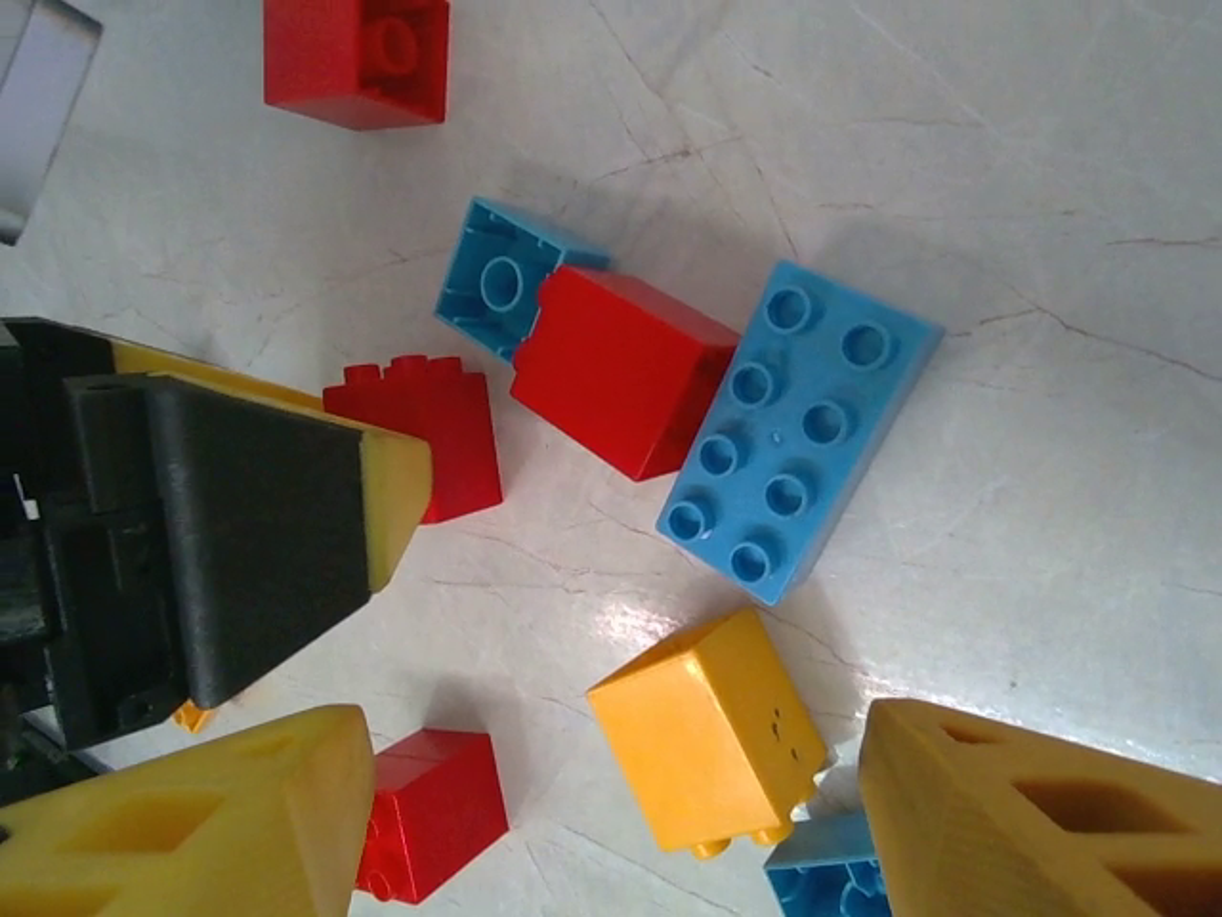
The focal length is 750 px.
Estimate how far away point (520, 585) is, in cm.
21.6
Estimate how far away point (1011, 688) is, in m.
0.149
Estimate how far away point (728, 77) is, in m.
0.166
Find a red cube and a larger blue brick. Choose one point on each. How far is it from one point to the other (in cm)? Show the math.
Red cube: pixel (621, 363), depth: about 15.3 cm
Larger blue brick: pixel (829, 362), depth: about 14.2 cm
Gap in the image plane: about 3.9 cm
Depth gap = 15.3 - 14.2 = 1.1 cm
Straight-line distance = sqrt(gap in the image plane^2 + depth gap^2) = sqrt(3.9^2 + 1.1^2) = 4.1 cm
